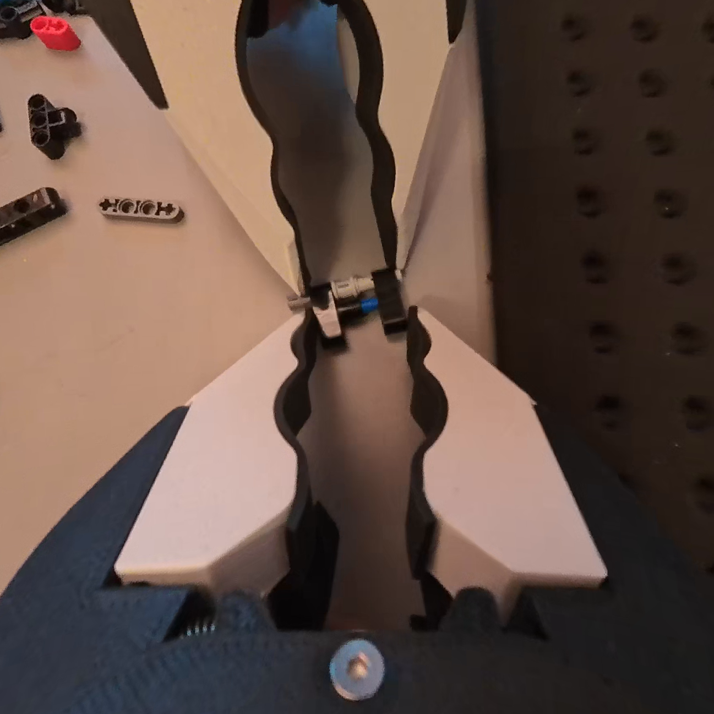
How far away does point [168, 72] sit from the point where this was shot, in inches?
4.0 in.
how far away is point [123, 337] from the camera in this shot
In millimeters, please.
159 mm.
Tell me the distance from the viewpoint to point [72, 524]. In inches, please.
2.7 in.
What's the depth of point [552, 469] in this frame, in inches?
3.1 in.
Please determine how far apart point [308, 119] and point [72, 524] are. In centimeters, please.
16.0 cm.
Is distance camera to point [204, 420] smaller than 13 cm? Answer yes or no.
Yes.
